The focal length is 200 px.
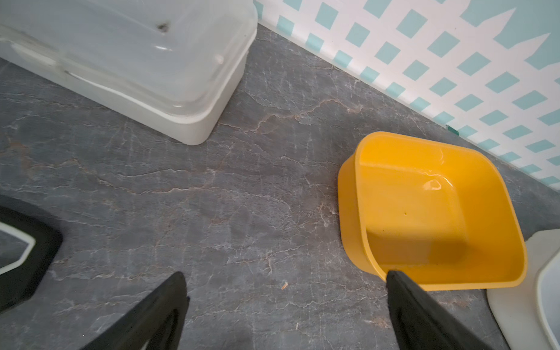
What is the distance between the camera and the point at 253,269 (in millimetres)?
226

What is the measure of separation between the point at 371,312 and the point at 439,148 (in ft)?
0.735

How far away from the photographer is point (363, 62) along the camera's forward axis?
0.358m

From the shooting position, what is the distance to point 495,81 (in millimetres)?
313

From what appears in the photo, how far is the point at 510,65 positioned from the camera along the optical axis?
0.289 m

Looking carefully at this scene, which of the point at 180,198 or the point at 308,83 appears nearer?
the point at 180,198

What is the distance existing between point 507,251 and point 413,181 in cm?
13.9

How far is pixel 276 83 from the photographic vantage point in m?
0.309

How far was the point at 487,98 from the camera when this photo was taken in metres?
0.339

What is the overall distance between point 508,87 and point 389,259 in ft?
1.069

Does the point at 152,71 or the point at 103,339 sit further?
the point at 152,71

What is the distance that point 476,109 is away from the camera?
0.360 meters

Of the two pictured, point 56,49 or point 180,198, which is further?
point 180,198

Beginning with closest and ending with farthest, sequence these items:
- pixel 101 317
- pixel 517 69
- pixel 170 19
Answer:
1. pixel 170 19
2. pixel 101 317
3. pixel 517 69

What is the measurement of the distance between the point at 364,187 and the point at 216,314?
0.236 metres

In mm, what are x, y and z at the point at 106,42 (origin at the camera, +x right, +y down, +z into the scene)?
(-118, -85, 138)

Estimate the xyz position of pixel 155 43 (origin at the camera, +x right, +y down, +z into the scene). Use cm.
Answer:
(-7.8, -7.8, 12.7)

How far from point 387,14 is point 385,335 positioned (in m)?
0.404

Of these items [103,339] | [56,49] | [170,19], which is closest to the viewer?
[103,339]

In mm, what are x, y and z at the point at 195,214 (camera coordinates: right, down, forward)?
(-93, 40, 227)

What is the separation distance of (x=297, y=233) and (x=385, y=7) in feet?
1.059

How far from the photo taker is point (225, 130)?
26.4cm

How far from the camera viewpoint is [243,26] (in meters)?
0.197
